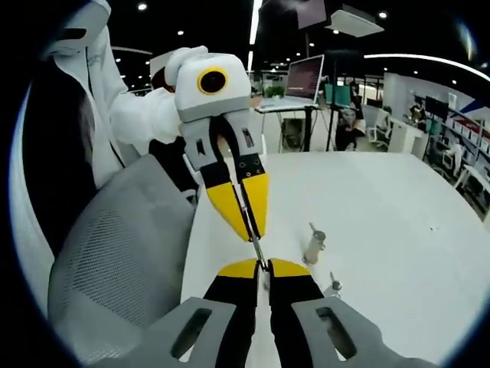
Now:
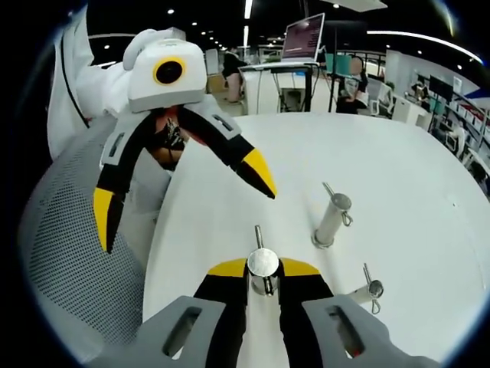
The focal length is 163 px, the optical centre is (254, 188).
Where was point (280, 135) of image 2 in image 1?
[282, 177]
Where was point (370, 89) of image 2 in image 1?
[368, 116]
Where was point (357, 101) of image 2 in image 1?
[356, 130]
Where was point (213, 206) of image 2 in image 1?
[232, 235]
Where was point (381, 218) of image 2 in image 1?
[356, 244]
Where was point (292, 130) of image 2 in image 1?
[292, 172]
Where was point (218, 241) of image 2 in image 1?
[238, 260]
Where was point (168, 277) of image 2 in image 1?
[202, 284]
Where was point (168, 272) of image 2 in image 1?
[201, 281]
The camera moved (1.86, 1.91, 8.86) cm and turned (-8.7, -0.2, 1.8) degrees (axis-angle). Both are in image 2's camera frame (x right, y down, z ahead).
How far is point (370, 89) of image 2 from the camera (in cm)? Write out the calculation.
In image 1: (368, 116)
Lens distortion: too large to triangulate
Depth by eye ≈ 158.4 cm
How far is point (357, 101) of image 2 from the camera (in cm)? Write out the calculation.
In image 1: (356, 130)
Lens distortion: too large to triangulate
Depth by eye ≈ 168.3 cm
